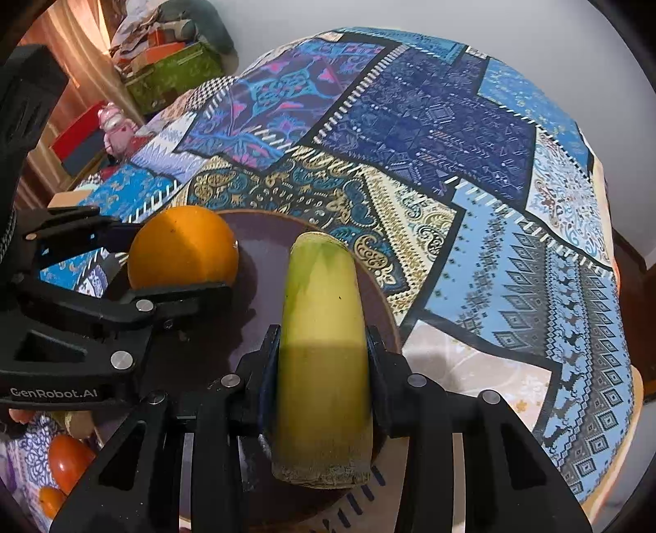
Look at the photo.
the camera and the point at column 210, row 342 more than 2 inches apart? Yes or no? Yes
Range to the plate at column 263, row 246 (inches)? 6.2 inches
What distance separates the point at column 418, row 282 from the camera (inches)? 5.8 inches
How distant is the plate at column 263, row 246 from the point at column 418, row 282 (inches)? 3.9 inches
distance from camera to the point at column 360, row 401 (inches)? 3.2 inches
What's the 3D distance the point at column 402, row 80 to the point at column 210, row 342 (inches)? 12.9 inches
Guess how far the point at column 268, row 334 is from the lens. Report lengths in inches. 4.2 inches
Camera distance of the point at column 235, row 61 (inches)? 41.3 inches
